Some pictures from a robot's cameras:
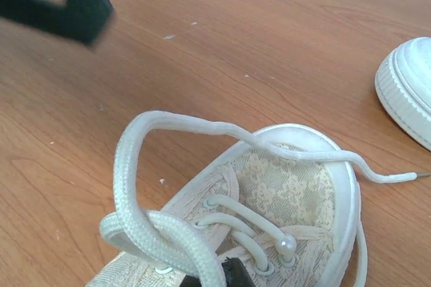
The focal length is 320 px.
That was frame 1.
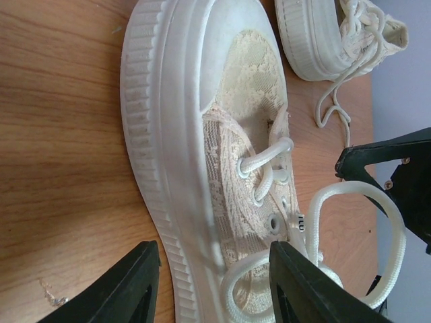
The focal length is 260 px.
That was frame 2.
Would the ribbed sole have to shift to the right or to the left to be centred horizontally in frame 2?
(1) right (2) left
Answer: (1) right
